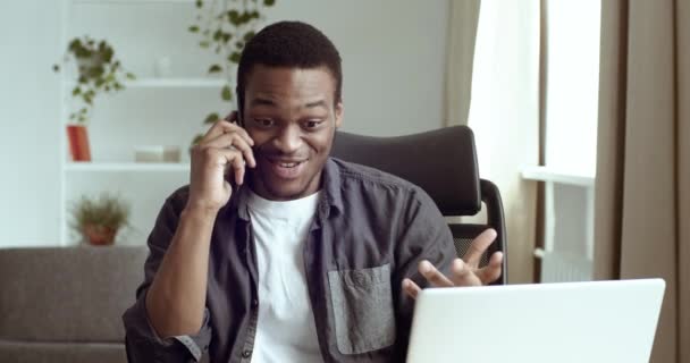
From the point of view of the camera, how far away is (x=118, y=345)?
2.32 m

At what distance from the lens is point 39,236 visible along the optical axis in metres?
4.80

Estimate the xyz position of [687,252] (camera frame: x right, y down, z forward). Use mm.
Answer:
(585, 121, 1540)

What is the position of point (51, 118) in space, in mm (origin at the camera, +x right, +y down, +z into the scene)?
(-1535, -330, 4715)

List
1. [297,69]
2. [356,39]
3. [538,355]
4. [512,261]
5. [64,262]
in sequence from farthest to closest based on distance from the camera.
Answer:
[356,39] > [512,261] > [64,262] > [297,69] > [538,355]

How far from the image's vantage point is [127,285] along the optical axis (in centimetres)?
245

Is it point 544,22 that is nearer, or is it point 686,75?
point 686,75

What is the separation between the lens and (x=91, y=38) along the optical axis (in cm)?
478

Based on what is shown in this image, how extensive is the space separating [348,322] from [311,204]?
0.63ft

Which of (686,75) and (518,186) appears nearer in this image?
(686,75)

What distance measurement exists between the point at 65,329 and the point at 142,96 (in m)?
2.54

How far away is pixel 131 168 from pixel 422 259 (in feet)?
11.0

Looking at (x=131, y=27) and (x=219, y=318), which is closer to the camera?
(x=219, y=318)

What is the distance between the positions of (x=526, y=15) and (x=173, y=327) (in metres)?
2.21

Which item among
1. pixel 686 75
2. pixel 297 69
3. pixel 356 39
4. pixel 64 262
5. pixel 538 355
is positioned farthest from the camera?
pixel 356 39

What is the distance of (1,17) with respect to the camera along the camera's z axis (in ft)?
15.6

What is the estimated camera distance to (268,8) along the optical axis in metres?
4.54

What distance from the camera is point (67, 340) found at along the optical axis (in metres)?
2.41

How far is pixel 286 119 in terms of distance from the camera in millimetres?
1291

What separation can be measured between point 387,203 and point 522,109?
1821 millimetres

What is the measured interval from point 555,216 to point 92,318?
155 cm

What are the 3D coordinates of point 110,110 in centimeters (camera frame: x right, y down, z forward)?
(-125, -38, 479)

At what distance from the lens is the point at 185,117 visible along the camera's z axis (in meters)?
4.79
